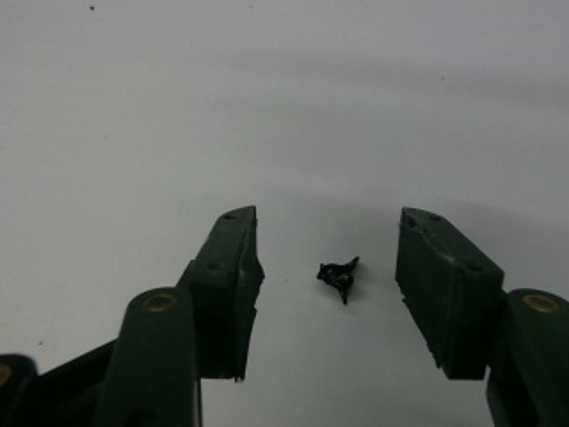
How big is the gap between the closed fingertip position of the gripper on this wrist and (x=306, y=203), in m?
0.031

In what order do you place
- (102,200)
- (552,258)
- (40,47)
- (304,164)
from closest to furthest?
(552,258) < (304,164) < (102,200) < (40,47)

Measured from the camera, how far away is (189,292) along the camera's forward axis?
0.218ft

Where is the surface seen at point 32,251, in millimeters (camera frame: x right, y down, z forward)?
(-108, 16, 169)

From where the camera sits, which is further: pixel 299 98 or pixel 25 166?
pixel 25 166

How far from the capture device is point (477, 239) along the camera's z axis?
124mm

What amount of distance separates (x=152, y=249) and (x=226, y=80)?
75mm

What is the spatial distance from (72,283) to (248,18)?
13.3cm

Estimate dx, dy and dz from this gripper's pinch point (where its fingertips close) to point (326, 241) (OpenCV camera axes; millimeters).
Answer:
(3, 3, 24)

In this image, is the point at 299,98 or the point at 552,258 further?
the point at 299,98

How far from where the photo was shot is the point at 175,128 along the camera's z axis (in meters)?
0.163

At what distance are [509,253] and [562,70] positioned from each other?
0.066 metres

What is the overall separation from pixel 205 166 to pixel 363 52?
0.250 ft

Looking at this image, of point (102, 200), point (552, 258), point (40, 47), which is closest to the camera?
point (552, 258)

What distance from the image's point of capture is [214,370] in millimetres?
68

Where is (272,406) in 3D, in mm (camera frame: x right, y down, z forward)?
(-4, 65, 129)

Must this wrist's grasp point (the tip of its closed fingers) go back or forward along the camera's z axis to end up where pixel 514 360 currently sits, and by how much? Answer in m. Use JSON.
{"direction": "back", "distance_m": 0.051}

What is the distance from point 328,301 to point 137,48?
14.1 cm

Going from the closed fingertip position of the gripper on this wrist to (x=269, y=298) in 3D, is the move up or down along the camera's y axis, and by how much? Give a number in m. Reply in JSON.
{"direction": "down", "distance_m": 0.024}

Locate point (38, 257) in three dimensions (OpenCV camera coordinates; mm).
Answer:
(-105, 19, 167)

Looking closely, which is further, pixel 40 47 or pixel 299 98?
pixel 40 47

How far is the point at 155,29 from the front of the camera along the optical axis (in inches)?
6.99

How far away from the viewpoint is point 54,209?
0.170 metres

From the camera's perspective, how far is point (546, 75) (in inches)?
5.07

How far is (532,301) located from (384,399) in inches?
2.76

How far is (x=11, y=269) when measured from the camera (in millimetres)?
170

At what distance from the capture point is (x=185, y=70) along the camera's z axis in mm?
168
